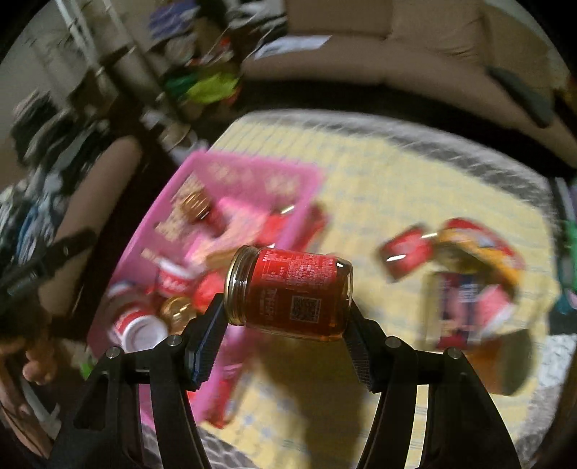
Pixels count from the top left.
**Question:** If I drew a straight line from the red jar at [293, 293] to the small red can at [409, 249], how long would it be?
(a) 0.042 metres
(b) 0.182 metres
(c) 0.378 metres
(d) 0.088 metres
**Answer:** b

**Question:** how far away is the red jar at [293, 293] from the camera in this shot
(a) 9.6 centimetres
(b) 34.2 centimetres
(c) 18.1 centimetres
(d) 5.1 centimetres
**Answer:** a

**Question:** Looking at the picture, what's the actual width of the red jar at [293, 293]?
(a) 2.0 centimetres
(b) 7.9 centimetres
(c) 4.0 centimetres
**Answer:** c

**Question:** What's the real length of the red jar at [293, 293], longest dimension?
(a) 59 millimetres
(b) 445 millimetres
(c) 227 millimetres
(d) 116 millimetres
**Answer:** a

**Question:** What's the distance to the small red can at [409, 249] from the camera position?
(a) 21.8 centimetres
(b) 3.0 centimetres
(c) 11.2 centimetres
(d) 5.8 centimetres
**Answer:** a

